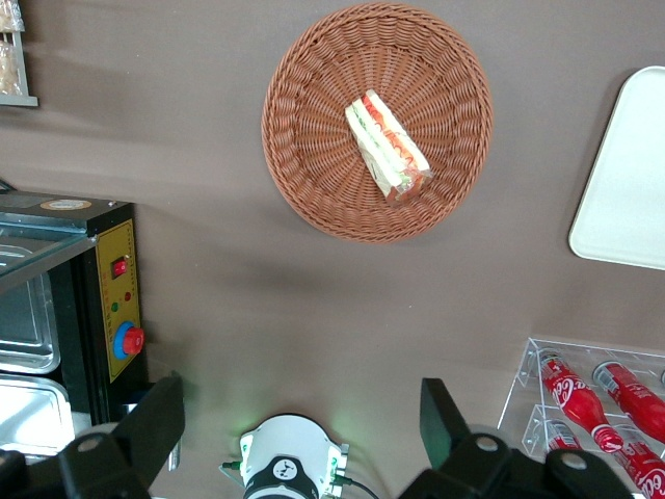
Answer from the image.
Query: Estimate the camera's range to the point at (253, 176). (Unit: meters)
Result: 0.595 m
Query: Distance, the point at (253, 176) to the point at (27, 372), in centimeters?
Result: 44.5 cm
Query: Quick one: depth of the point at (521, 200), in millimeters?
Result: 589 mm
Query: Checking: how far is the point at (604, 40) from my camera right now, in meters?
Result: 0.514 m
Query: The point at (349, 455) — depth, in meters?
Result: 0.769 m
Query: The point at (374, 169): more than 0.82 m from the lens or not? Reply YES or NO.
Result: NO
